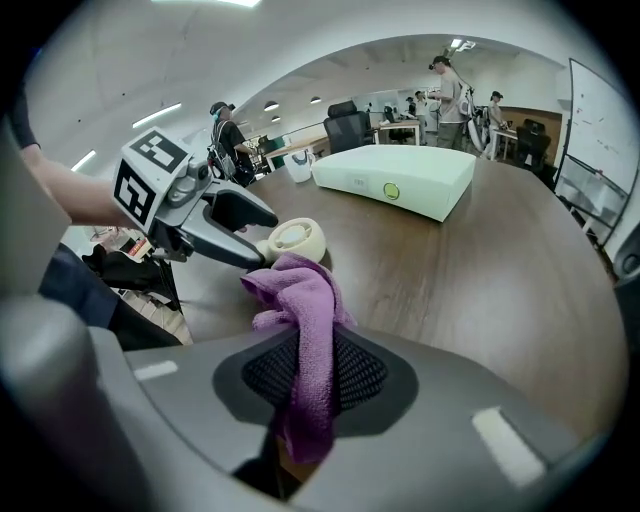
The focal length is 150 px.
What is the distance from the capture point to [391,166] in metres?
0.22

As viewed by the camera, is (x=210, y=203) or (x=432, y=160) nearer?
(x=210, y=203)

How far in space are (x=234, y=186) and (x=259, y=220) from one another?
2.48 inches

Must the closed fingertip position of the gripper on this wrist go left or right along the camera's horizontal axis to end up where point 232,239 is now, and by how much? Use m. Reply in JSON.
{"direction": "left", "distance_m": 0.090}

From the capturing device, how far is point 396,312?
12.4 centimetres

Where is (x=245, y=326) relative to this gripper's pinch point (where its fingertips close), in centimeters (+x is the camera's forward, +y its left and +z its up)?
(4.5, 7.8, -3.5)

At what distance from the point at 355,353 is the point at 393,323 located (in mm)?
65

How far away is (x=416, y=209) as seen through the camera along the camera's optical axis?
20.4 centimetres

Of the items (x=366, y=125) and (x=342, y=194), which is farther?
(x=366, y=125)

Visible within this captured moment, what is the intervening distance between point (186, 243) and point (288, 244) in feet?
0.39

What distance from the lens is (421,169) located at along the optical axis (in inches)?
7.29

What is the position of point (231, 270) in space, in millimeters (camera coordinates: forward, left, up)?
(236, 152, -36)

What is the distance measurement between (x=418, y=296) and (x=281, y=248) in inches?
6.23

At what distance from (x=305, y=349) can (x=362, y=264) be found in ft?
0.39

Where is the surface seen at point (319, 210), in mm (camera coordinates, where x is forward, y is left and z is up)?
(302, 1, 79)

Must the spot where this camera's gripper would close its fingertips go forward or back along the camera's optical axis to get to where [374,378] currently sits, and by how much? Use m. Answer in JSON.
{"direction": "back", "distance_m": 0.051}

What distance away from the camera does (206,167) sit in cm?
14.1

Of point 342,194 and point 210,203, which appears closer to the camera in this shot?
point 210,203

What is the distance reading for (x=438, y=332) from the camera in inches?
3.90

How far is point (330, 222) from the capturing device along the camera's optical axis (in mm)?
259

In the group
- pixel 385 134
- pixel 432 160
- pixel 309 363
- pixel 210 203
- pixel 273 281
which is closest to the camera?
pixel 309 363

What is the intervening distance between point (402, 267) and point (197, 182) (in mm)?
253

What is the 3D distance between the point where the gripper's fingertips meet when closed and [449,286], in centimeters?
13.9

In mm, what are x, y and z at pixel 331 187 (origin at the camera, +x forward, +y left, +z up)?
(355, -28, 152)

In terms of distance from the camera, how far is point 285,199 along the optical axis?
40.6cm

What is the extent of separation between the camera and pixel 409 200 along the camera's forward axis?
20.5 cm

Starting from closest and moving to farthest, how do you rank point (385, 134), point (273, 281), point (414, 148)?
point (273, 281)
point (414, 148)
point (385, 134)
